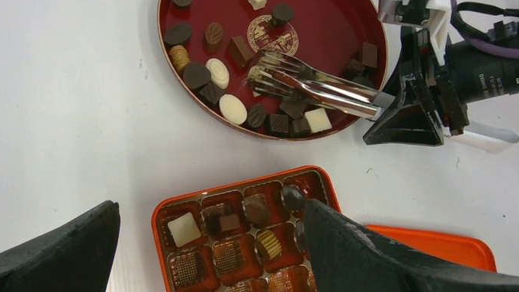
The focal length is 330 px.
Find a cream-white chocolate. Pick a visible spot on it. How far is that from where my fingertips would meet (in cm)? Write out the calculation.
Where the fingertips would meet: pixel (210, 206), depth ≈ 14.9 cm
Cream-white chocolate: pixel (215, 65), depth ≈ 39.4 cm
Forward = object depth - fingertip depth = 39.4 - 14.9 = 24.5 cm
Right of the fingertips ≈ 0.3 cm
Down from the fingertips ≈ -13.8 cm
Distance = sqrt(forward^2 + right^2 + down^2) = sqrt(24.5^2 + 0.3^2 + (-13.8)^2) = 28.1 cm
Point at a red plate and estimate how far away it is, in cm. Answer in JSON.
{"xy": [336, 23], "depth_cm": 46.0}
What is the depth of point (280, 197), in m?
0.34
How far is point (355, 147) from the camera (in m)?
0.42
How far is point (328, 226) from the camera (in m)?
0.12
